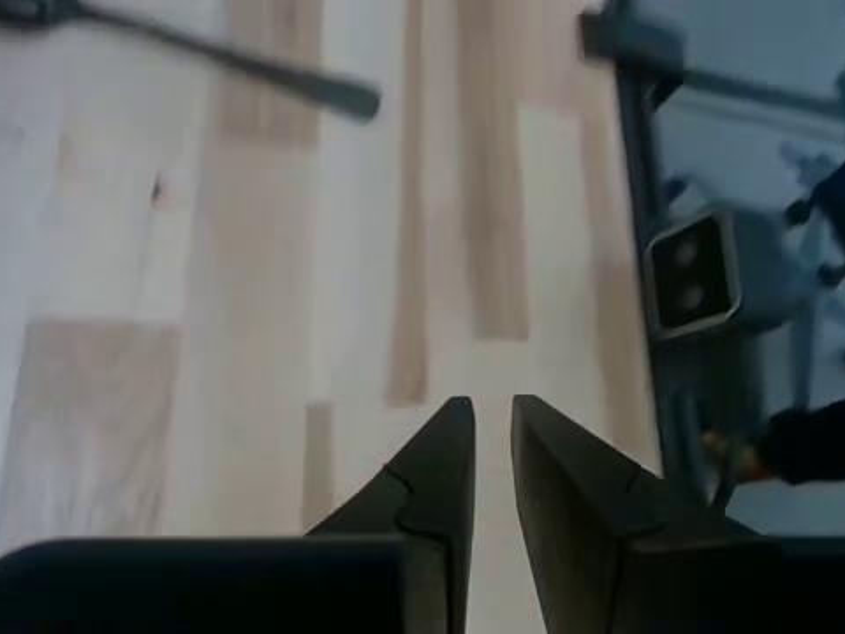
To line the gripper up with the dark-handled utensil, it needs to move 2.2 inches to the left.
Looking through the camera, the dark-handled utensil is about 9.3 inches away.
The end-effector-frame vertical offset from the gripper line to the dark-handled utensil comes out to 2.5 inches up.
